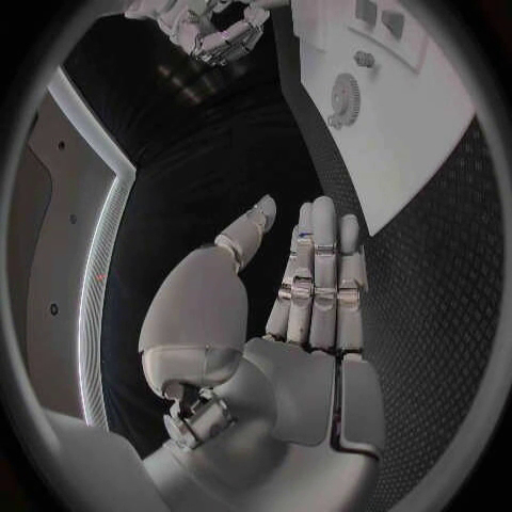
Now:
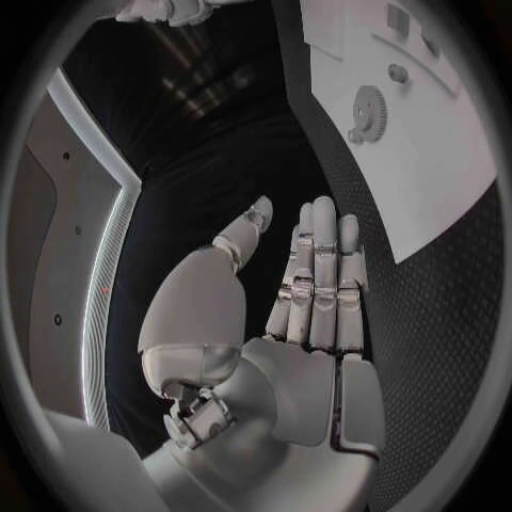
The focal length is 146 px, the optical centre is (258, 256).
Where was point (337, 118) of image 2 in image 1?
[321, 106]
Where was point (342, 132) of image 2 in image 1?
[324, 118]
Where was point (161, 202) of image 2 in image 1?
[156, 189]
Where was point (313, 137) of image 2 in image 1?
[302, 124]
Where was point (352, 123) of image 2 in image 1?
[331, 109]
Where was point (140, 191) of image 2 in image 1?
[134, 179]
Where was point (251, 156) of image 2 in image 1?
[245, 144]
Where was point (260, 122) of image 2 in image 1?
[255, 110]
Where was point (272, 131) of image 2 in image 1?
[267, 120]
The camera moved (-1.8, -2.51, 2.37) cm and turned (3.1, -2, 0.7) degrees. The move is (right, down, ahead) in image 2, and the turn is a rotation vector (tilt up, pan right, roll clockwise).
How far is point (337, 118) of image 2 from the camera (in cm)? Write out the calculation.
In image 1: (321, 106)
Lens distortion: too large to triangulate
Depth ≈ 21.2 cm
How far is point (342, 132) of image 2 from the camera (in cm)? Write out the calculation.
In image 1: (324, 118)
Lens distortion: too large to triangulate
Depth ≈ 21.2 cm
